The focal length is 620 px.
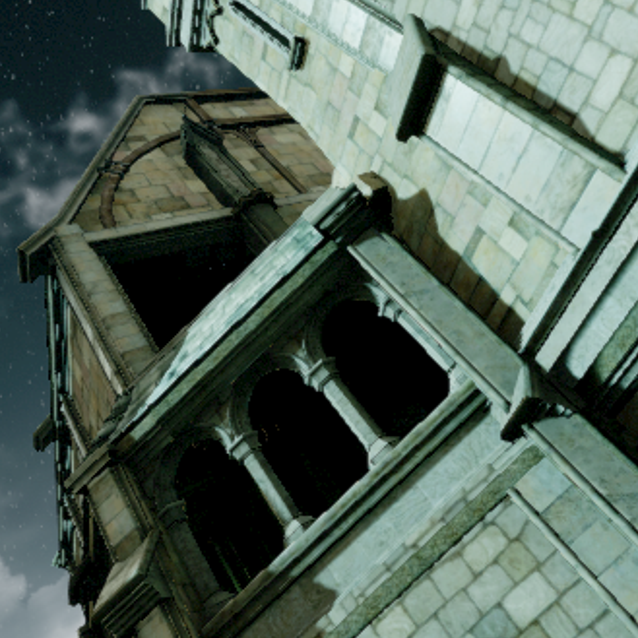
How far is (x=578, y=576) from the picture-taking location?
5.90 metres

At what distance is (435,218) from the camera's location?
7344 millimetres

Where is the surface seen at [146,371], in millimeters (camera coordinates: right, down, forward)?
(-2774, 793, 10042)

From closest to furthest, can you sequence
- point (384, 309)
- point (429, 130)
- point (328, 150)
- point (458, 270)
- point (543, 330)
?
point (543, 330) < point (429, 130) < point (458, 270) < point (384, 309) < point (328, 150)

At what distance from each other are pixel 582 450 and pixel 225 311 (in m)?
5.37

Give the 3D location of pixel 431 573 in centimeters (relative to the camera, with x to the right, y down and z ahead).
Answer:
(111, 248, 644)

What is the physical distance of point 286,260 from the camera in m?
8.93

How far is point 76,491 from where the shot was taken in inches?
327

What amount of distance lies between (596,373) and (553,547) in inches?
66.5

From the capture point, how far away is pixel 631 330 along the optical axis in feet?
17.8

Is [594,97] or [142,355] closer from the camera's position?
[594,97]

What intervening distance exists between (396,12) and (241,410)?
5.38 meters

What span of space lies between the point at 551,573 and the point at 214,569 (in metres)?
11.6

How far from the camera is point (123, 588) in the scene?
7022mm

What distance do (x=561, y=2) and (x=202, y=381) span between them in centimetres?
597

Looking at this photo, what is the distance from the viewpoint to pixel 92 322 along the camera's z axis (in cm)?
1124

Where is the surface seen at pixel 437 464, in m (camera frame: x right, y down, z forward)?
(1.28, 1.54, 6.94)

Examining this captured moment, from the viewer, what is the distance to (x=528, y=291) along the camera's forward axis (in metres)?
6.42

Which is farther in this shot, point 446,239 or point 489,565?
point 446,239

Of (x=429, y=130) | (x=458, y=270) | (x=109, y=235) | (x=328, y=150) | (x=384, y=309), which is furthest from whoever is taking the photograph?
(x=109, y=235)

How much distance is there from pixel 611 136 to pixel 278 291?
4420 millimetres

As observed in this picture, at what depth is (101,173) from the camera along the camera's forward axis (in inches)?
570

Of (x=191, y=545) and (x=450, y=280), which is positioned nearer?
(x=450, y=280)
